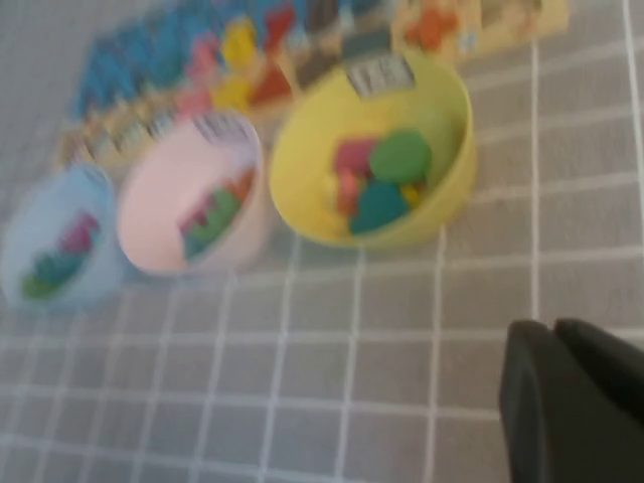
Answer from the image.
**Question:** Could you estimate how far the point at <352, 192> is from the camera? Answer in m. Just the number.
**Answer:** 0.344

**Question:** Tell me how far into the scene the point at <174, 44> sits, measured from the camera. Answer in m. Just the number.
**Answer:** 0.535

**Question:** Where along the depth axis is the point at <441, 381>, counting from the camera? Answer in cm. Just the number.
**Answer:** 29.9

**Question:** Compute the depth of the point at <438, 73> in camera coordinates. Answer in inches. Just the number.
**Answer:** 12.7

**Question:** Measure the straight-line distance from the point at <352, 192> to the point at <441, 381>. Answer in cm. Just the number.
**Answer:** 11.4

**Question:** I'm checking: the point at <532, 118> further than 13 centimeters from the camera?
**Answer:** yes

